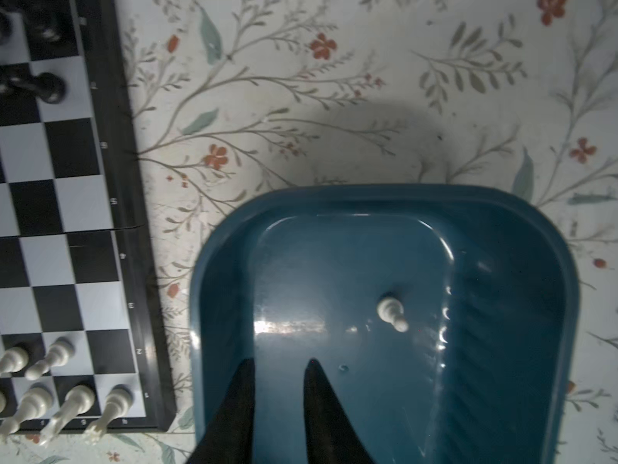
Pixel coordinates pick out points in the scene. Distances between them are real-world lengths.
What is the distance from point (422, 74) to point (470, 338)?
15.3 centimetres

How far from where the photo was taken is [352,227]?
172mm

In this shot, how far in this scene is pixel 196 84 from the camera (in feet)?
0.507

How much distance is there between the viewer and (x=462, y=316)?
0.583 ft

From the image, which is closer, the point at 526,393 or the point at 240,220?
the point at 240,220

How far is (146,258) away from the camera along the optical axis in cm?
16.5

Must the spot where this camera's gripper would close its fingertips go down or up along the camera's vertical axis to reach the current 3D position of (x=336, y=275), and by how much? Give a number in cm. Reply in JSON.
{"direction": "up", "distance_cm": 2.1}

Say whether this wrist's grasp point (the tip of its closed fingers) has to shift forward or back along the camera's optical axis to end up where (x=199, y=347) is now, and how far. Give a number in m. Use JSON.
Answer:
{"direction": "forward", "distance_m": 0.020}

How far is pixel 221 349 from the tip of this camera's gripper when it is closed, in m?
0.059

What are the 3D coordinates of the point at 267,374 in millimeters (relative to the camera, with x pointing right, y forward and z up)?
(-31, 188, -97)

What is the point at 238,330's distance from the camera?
0.170m

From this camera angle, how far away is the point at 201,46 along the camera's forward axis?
0.151 meters

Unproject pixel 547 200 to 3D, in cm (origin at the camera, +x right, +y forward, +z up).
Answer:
(14.7, 18.0, 1.9)

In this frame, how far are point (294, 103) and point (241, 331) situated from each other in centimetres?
14.3

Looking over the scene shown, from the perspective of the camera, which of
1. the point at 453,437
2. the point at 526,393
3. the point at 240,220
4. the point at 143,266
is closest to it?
the point at 240,220

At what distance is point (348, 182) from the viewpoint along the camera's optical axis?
0.171m

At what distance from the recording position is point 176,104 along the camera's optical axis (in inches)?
6.13

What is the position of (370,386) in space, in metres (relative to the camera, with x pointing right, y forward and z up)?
(0.042, 0.194, -0.103)

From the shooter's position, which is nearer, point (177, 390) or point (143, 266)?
point (143, 266)

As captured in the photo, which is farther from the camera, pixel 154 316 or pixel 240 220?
pixel 154 316

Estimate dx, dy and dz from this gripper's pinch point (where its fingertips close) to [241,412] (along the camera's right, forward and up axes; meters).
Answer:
(-0.006, -0.028, 0.004)

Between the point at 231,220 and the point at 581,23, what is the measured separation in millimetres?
219

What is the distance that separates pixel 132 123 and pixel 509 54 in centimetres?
23.2

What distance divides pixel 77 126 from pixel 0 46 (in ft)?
0.193

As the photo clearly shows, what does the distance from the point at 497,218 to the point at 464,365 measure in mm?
102

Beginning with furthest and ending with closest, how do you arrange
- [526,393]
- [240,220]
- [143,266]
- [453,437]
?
[453,437], [143,266], [526,393], [240,220]

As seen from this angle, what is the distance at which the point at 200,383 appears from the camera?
0.118 m
